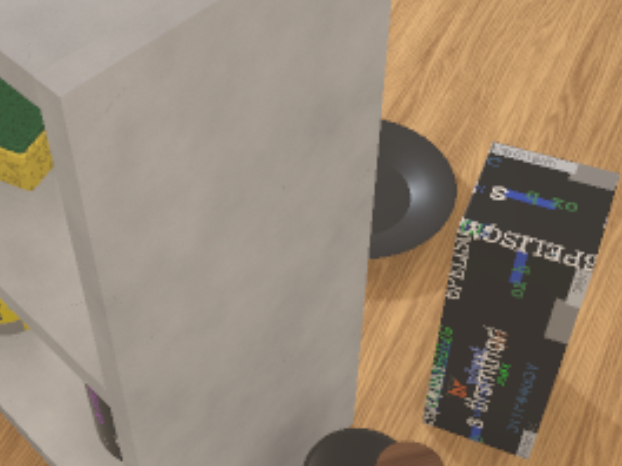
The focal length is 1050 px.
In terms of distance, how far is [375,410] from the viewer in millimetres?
752

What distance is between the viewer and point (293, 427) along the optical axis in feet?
2.182

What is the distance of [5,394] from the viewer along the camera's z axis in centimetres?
73.3

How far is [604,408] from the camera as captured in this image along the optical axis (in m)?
0.759

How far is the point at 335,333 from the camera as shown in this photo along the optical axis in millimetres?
632

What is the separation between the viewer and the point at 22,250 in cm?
56.0

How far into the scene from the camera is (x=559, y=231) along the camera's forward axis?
594mm

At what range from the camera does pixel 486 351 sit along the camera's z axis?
661 millimetres

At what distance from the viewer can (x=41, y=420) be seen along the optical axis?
72.0cm
